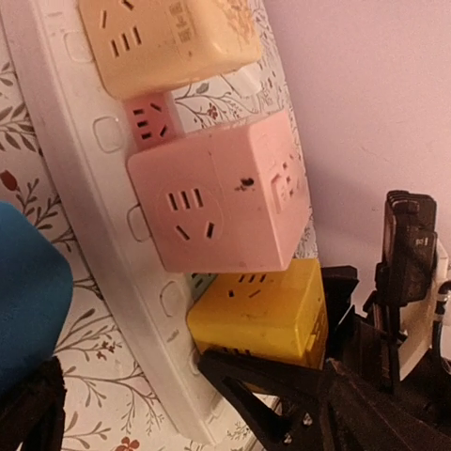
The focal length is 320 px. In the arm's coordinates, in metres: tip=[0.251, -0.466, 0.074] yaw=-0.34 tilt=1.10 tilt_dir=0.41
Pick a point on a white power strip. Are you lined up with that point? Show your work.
White power strip: at (82, 126)
Where the gripper would land, going straight down: (66, 351)
Offset right in the image ≈ -0.021 m (as if seen from straight overhead; perspective puts the point's pixel right of the landing spot)
Offset up in the image ≈ 0.092 m
Image right, in the arm's axes = (cos(yaw), sin(yaw)) = (cos(-0.34), sin(-0.34)) = (0.943, -0.333)
Image up, in the arm's axes = (-sin(yaw), cos(yaw)) = (0.333, 0.943)
Move = offset right × image right + offset up × image up = -0.021 × (0.943, -0.333) + 0.092 × (0.333, 0.943) = (0.011, 0.094) m
Goal = tip + move = (0.251, -0.466) + (0.011, 0.094) = (0.262, -0.372) m
Distance to move = √(0.011² + 0.094²) = 0.095 m
Lined up (within 0.02 m)? 0.095 ≥ 0.02, so no
